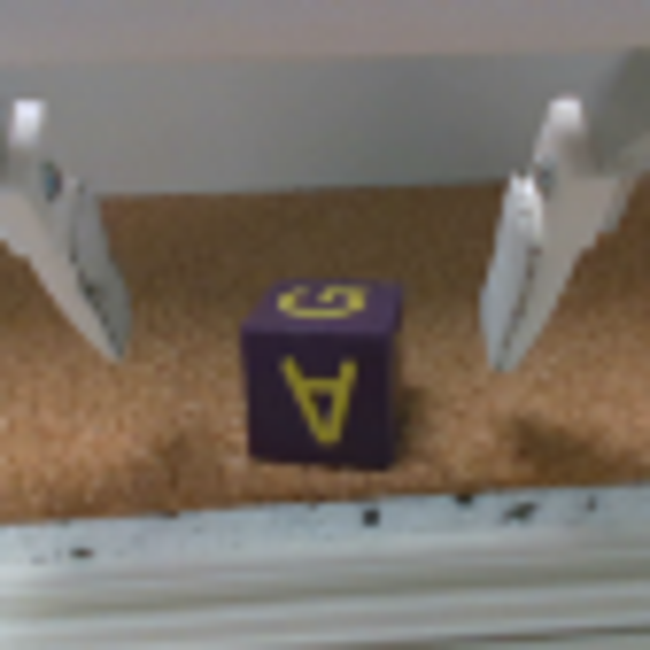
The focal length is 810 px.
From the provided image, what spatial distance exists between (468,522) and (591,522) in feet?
0.092

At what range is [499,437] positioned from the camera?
198mm

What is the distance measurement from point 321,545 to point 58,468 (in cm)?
6.4

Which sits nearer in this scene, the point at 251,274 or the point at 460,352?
the point at 460,352

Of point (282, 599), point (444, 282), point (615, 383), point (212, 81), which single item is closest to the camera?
point (282, 599)

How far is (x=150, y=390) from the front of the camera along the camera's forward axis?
0.743ft

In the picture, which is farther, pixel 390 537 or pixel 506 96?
pixel 506 96

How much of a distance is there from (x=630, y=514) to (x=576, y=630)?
4.1 cm

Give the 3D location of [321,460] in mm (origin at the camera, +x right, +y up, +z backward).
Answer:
(-3, -31, -187)

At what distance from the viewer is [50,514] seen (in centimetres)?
17.7

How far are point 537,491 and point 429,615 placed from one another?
0.042 m

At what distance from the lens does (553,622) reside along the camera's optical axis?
156 millimetres

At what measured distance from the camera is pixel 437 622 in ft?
0.511

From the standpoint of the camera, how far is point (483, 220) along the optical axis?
37.9cm

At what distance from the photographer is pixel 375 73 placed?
0.437 meters

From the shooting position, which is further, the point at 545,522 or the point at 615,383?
the point at 615,383

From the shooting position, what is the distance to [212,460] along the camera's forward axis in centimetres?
19.2

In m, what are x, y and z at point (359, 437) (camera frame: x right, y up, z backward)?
(0.006, -0.025, -0.183)

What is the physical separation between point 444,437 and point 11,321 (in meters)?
0.160

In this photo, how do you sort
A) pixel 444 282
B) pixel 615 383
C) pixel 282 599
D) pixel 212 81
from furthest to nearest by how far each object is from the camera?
pixel 212 81 > pixel 444 282 > pixel 615 383 > pixel 282 599

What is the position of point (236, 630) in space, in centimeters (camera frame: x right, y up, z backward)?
(-1.8, -5.8, -15.6)

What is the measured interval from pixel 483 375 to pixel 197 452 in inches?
3.29

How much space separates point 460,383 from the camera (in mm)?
225
